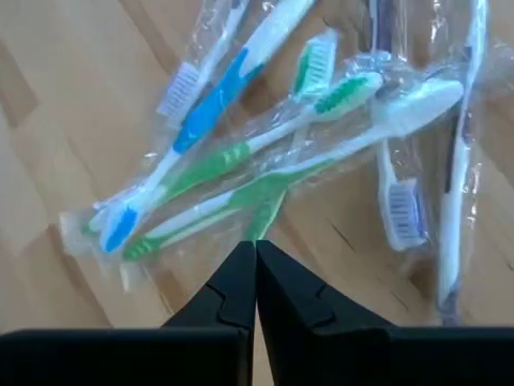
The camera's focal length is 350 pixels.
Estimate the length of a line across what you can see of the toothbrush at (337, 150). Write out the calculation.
True size ≈ 18.1 cm
Opposite edges: (134, 260), (461, 84)
Apparent size = √((461 - 134)² + (260 - 84)²) = 371 px
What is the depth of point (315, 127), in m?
0.156
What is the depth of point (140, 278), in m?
0.205
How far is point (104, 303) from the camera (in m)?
0.216
